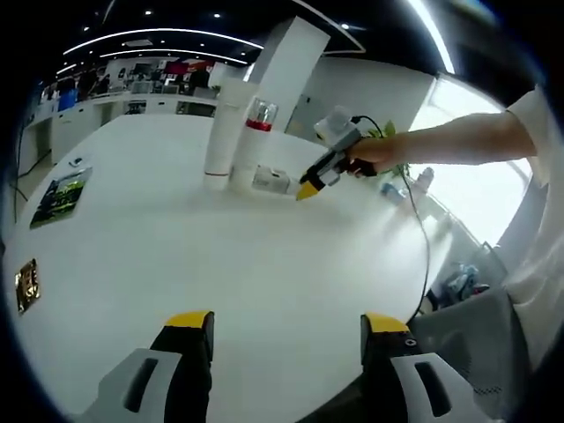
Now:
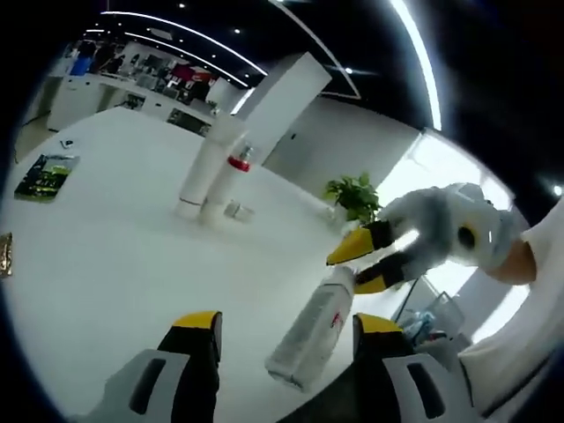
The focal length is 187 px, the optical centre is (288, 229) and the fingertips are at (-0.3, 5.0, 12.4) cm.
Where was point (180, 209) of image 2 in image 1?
[207, 183]
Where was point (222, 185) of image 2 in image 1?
[246, 149]
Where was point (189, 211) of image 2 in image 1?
[217, 183]
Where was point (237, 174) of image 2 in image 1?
[259, 136]
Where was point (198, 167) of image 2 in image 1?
[217, 138]
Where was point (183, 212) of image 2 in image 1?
[211, 186]
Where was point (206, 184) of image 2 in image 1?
[229, 152]
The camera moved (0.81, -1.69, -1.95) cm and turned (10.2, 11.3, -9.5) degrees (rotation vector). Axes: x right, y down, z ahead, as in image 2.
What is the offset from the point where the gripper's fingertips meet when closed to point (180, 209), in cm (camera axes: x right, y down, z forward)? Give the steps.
In image 1: (207, 183)
Lens distortion: too large to triangulate
Depth by eye ≈ 27.7 cm
Right of the camera ≈ -18.5 cm
Down from the camera ≈ -3.5 cm
Offset = (right, down, depth) - fingertips = (-18.5, -3.5, 27.7) - (-0.3, 5.0, 12.4) = (-18.2, -8.5, 15.3) cm
Would closing now pinch that exact spot? no
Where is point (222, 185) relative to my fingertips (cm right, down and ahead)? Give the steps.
In image 1: (246, 149)
Lens distortion: too large to triangulate
Depth by eye ≈ 28.6 cm
Right of the camera ≈ -10.9 cm
Down from the camera ≈ -7.2 cm
Offset = (right, down, depth) - fingertips = (-10.9, -7.2, 28.6) - (-0.3, 5.0, 12.4) = (-10.6, -12.2, 16.2) cm
Would closing now pinch that exact spot? no
